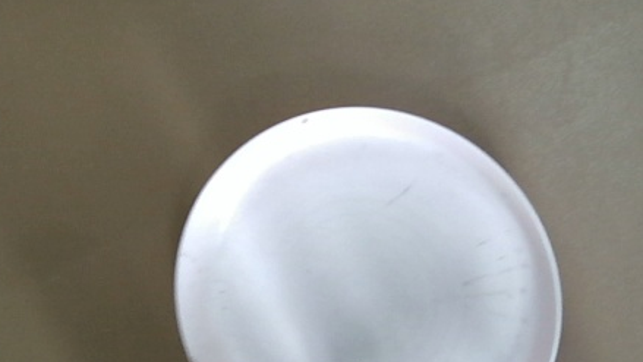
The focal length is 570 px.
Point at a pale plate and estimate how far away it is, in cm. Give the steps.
Location: (361, 236)
Edges: (194, 207), (556, 355)
Apparent size = √((556 − 194)² + (355 − 207)²) = 391 px
Actual size ≈ 18.7 cm
Distance = focal length × actual size / apparent size = 570 × 18.7 / 391 = 27.3 cm
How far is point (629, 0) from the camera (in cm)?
23.4
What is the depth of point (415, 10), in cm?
25.4
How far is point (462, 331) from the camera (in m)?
0.275
